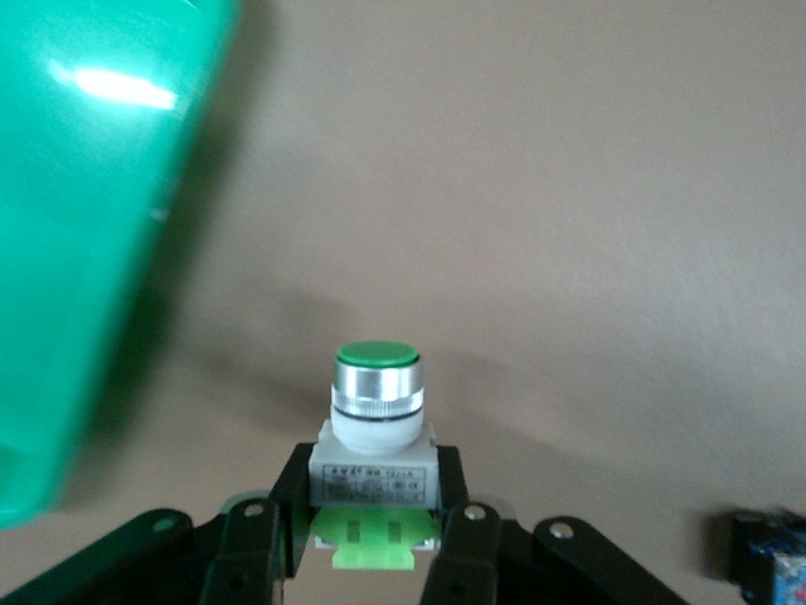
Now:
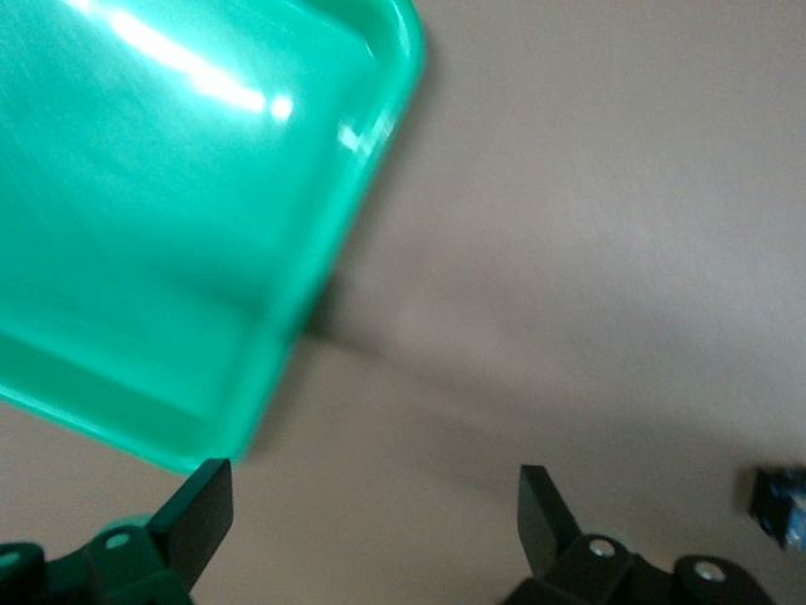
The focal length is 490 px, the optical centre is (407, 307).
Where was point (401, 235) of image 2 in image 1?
[239, 230]
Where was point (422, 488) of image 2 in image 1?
hidden
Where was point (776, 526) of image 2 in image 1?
[760, 597]
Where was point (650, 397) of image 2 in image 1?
[575, 425]
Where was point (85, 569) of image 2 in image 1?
on the gripper
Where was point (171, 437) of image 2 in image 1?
out of view
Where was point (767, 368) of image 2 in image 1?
[723, 382]
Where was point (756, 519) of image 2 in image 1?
[737, 588]
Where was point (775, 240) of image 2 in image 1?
[707, 215]
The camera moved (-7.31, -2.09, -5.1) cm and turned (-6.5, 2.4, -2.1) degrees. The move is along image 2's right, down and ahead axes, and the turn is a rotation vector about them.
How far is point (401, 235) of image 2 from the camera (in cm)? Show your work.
In image 1: (239, 230)
Lens distortion: small
With the camera's turn undone = (239, 230) rotated by (6.5, -2.4, 2.1) degrees = (215, 163)
Disparity in x = 215 − 401 = -186 px
Pixels from centre = 215 − 407 = -192 px
Depth = (focal length × move right − pixels from centre × move ahead) ÷ disparity = (490 × (-7.31) − (-192) × (-5.1)) ÷ (-186) = (-3581.9 − 979.2) ÷ (-186) = -4561.1 ÷ (-186) = 24.5 cm
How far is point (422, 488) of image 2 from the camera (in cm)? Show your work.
In image 1: hidden, so can't triangulate
Depth by eye ≈ 28.4 cm
